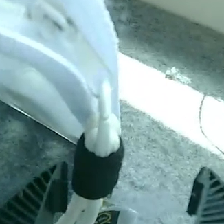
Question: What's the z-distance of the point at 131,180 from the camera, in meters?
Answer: 0.254

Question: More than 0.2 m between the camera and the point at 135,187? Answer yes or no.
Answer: Yes

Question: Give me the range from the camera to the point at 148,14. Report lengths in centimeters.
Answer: 44.0

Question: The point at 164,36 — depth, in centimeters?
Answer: 40.7

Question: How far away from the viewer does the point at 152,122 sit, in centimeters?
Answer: 30.2

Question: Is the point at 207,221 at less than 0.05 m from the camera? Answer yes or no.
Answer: No

